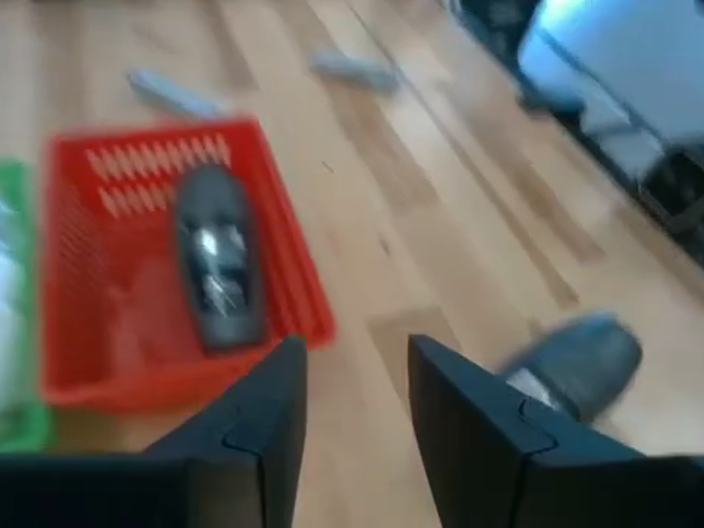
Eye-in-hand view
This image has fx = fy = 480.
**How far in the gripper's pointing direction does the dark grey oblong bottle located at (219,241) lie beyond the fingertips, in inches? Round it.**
About 5in along the axis.

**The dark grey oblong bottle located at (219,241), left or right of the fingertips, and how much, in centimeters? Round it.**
6cm left, roughly.

